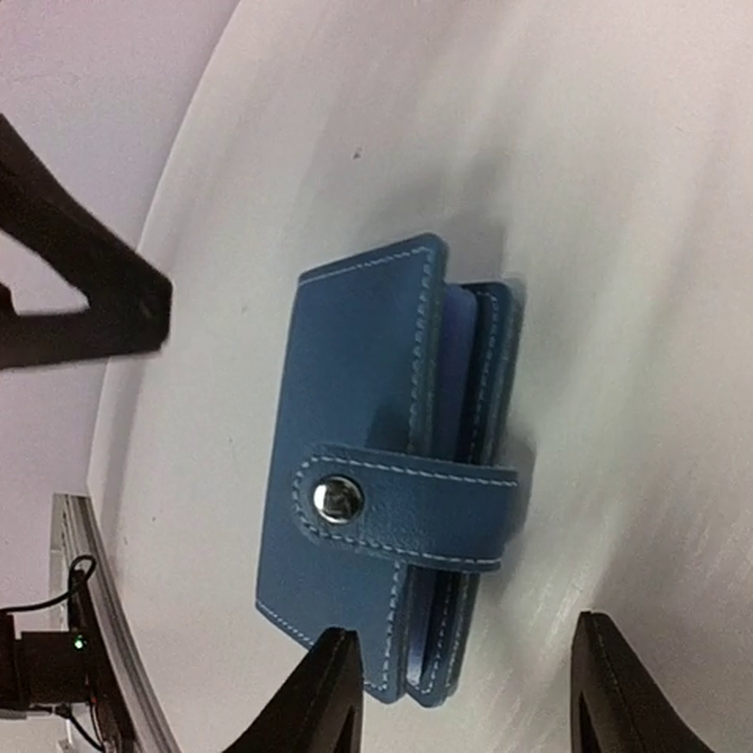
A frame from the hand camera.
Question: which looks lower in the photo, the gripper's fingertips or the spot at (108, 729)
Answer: the spot at (108, 729)

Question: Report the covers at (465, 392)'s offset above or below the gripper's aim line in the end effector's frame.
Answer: up: 3.2 cm

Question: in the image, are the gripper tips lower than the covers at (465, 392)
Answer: yes

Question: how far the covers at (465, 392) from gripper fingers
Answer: around 5.6 cm

